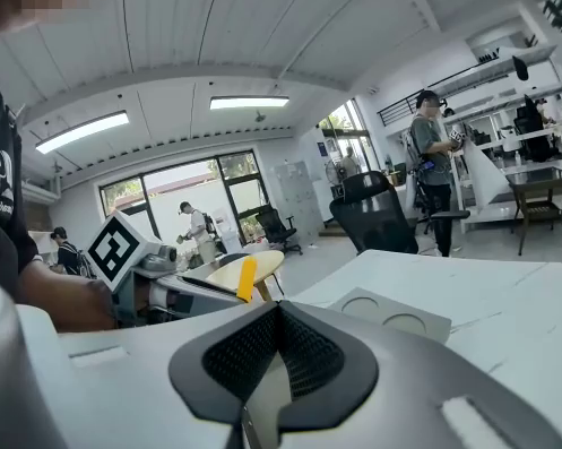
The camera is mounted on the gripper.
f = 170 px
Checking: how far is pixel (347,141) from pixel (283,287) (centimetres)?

My estimate is 511.6 cm.

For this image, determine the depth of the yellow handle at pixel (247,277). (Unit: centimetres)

That's 19.9 cm.

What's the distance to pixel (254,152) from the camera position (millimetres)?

It's about 3929 mm away.

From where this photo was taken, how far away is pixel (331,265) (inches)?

Its depth is about 93.9 in.

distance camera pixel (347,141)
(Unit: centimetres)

I'd estimate 512.0 cm.

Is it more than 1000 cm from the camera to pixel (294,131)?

no

